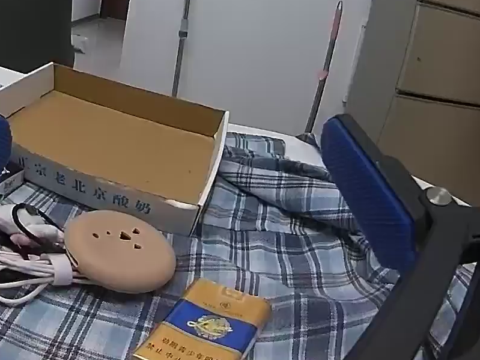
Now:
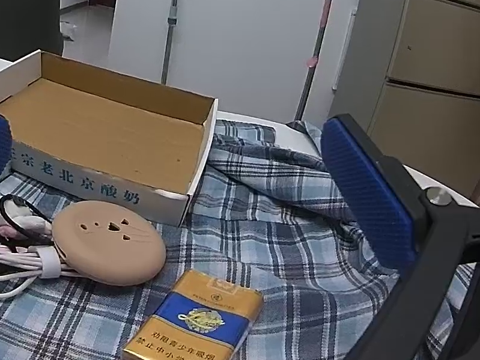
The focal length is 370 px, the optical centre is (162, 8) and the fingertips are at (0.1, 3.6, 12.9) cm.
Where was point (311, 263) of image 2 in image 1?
[319, 272]
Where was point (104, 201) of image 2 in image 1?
[116, 211]
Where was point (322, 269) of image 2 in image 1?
[330, 278]
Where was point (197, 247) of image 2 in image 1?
[207, 256]
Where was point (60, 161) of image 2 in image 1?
[73, 171]
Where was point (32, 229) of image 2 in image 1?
[45, 237]
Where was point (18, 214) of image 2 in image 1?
[31, 222]
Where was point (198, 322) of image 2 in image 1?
[207, 328]
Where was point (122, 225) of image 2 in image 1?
[134, 235]
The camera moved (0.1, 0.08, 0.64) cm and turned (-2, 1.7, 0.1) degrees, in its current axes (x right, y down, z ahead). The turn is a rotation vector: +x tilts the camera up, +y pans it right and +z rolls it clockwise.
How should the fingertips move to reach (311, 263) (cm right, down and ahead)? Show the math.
Same point in image 1: (319, 272)
Lens distortion: too large to triangulate
Depth by eye ~ 22.7 cm
Right of the camera ~ 11.9 cm
Down from the camera ~ 20.5 cm
Offset = (right, down, depth) - fingertips = (11.9, 20.5, 22.7) - (0.1, 3.6, 12.9) = (11.8, 16.9, 9.8) cm
Between the fingers? no
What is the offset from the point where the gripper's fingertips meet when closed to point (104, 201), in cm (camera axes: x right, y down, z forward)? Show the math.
Same point in image 1: (116, 211)
Lens distortion: too large to triangulate
Depth by eye ~ 25.6 cm
Right of the camera ~ -4.5 cm
Down from the camera ~ 14.9 cm
Offset = (right, down, depth) - fingertips = (-4.5, 14.9, 25.6) - (0.1, 3.6, 12.9) = (-4.6, 11.3, 12.7) cm
Between the fingers? no
